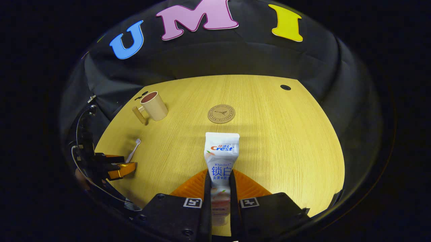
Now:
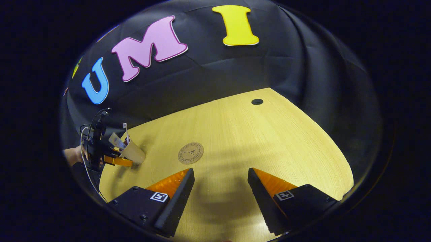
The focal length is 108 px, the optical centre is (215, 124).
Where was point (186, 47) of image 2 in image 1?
[236, 24]
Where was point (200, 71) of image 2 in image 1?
[243, 46]
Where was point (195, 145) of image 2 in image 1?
[226, 107]
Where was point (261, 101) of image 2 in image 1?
[289, 88]
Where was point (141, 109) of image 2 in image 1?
[170, 68]
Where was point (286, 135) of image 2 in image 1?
[305, 120]
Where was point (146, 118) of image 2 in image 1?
[172, 78]
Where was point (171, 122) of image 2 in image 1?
[200, 84]
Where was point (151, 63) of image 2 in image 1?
[198, 29]
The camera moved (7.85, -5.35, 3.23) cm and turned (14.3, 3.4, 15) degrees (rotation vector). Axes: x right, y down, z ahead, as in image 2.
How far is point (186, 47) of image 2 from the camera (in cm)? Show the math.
In image 1: (236, 24)
Lens distortion: too large to triangulate
Depth ≈ 33.4 cm
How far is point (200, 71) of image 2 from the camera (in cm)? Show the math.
In image 1: (243, 46)
Lens distortion: too large to triangulate
Depth ≈ 43.1 cm
